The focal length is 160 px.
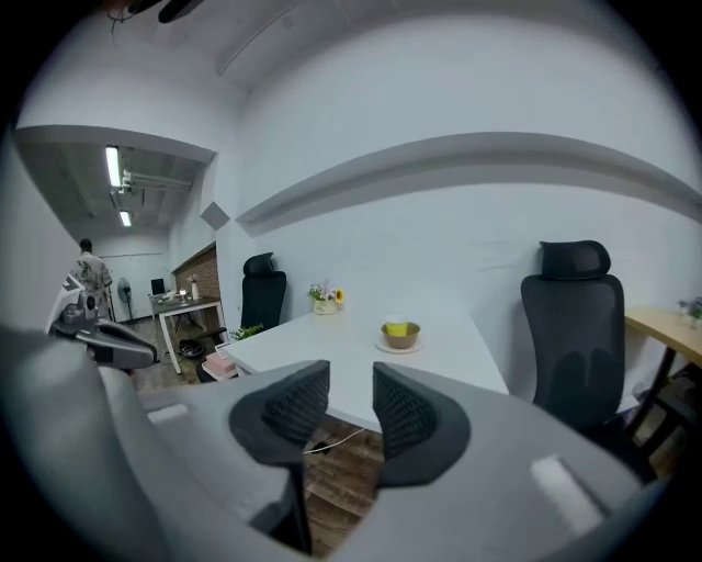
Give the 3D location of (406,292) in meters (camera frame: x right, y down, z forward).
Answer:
(0.257, 0.062, 0.758)

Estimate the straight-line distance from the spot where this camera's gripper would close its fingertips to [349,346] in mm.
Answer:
417

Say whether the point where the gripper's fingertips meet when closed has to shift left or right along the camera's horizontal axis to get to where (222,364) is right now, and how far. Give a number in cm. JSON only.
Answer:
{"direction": "left", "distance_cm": 73.7}

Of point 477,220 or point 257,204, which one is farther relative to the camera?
point 257,204

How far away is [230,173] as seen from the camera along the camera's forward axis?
3.537ft

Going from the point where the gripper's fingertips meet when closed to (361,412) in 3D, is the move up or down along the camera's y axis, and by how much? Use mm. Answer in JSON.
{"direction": "down", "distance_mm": 171}

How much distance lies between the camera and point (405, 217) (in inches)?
28.09

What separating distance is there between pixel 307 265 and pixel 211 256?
192.1cm

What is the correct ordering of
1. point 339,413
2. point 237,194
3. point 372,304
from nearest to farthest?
point 339,413 → point 372,304 → point 237,194

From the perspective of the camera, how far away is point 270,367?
0.379 metres

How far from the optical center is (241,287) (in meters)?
1.220

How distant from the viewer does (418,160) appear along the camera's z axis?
637 mm

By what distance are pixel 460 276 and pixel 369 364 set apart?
1.773 ft

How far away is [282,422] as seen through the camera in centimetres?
6.4

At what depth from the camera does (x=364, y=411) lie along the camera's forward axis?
237 mm

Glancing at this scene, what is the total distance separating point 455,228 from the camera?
619mm

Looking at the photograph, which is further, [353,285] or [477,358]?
[353,285]

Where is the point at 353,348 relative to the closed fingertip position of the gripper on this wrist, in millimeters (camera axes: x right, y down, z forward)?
(12, 154, 368)

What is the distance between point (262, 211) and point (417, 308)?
1226mm

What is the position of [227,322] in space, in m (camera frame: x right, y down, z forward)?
(-1.187, 0.407, 1.338)

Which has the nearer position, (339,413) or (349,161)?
(339,413)

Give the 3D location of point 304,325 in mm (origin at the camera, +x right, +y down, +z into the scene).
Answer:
(-213, 205, 709)

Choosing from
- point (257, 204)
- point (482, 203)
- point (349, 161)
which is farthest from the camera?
point (257, 204)

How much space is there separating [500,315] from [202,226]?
2.990 meters

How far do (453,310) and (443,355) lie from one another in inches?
14.34

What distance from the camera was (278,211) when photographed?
110.4 cm

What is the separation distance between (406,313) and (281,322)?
963 millimetres
